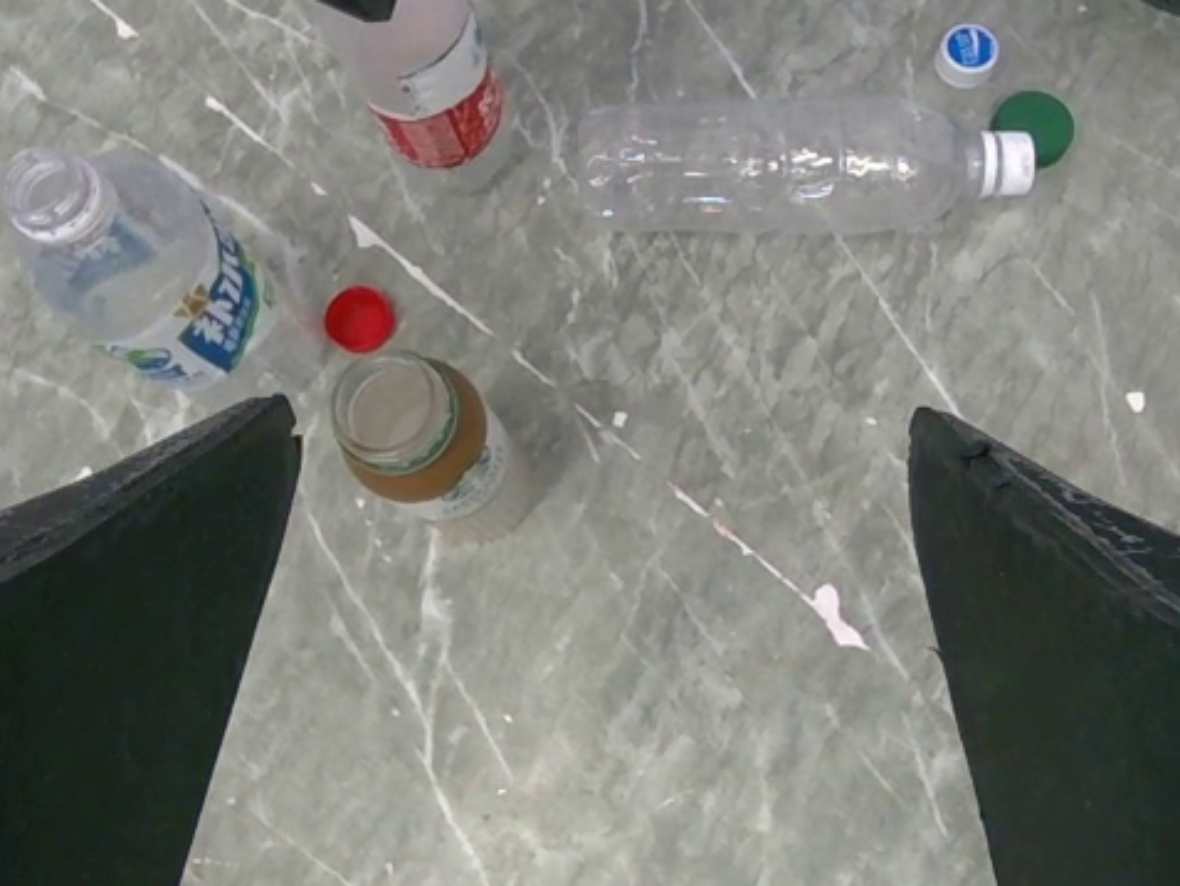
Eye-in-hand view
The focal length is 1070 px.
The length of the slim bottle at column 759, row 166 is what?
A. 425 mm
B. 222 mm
B. 222 mm
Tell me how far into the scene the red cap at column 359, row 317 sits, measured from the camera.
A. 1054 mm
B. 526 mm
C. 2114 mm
B. 526 mm
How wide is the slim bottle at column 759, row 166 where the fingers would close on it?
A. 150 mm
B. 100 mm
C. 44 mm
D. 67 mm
D. 67 mm
